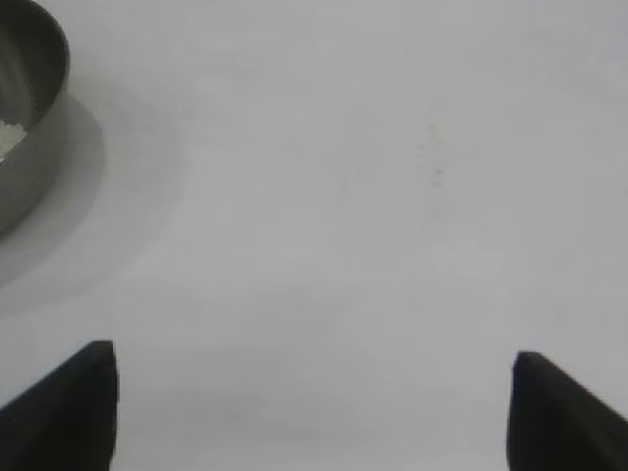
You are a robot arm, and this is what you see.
- depth from camera for the surface at (231, 109)
- Roughly 0.530 meters from the viewpoint.
- depth from camera for the surface at (303, 178)
- Roughly 0.484 meters from the viewpoint.
- depth from camera for the surface at (452, 456)
- Roughly 0.356 meters from the viewpoint.
- depth from camera for the surface at (291, 405)
- Roughly 0.373 meters from the viewpoint.
- depth from camera for the surface at (334, 394)
- Roughly 0.377 meters from the viewpoint.
- depth from camera for the surface at (206, 158)
- Roughly 0.496 meters from the viewpoint.
